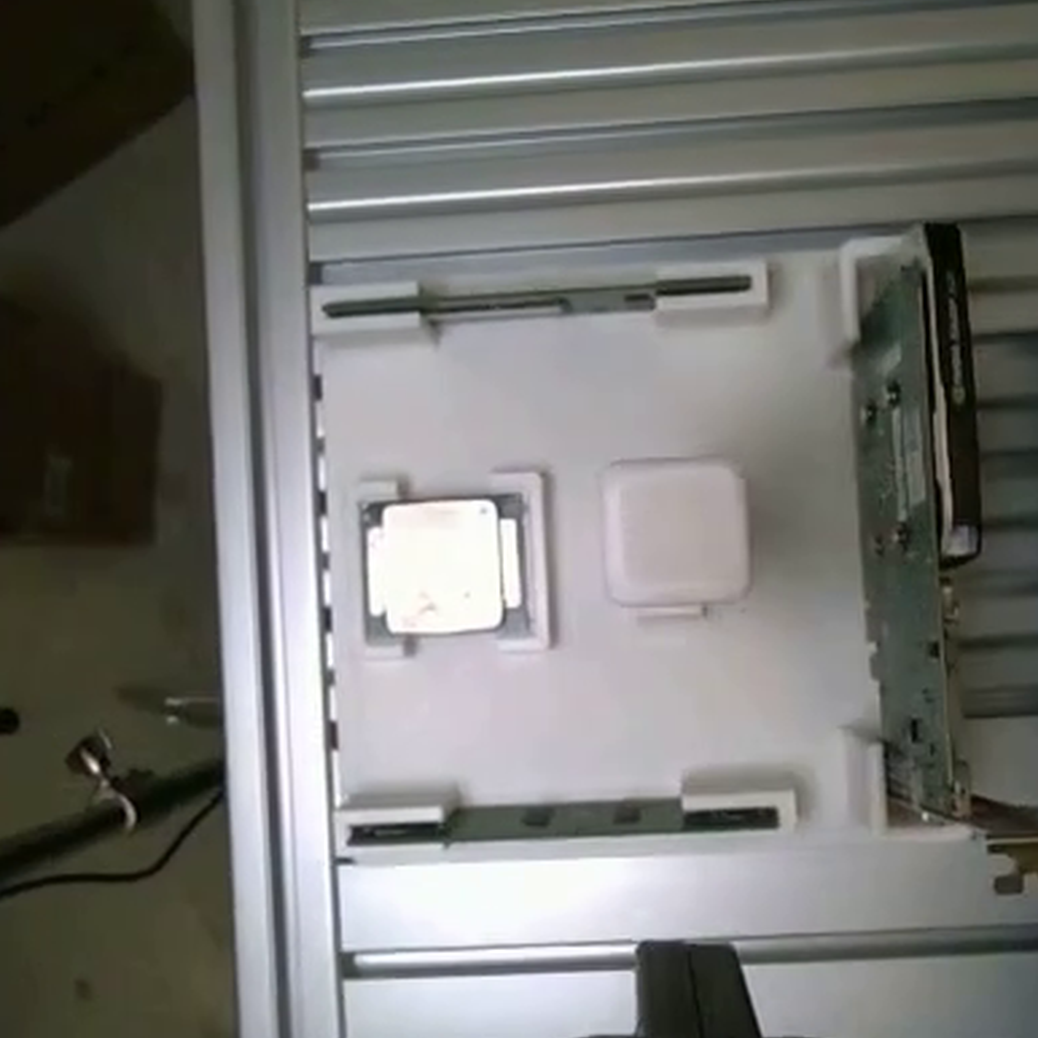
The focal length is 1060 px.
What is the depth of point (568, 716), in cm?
35.1
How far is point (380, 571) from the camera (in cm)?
34.4
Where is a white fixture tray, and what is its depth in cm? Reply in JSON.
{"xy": [775, 697], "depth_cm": 34.6}
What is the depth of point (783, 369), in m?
0.35
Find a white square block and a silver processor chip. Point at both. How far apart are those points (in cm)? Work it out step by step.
White square block: pixel (679, 531), depth ≈ 20.6 cm
Silver processor chip: pixel (439, 571), depth ≈ 34.2 cm
Gap in the image plane ≈ 6.8 cm
Depth gap = 34.2 − 20.6 = 13.6 cm
Total distance = √(gap in the image plane² + depth gap²) = √(6.8² + 13.6²) = 15.2 cm
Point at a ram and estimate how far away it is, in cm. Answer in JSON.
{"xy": [547, 821], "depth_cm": 33.7}
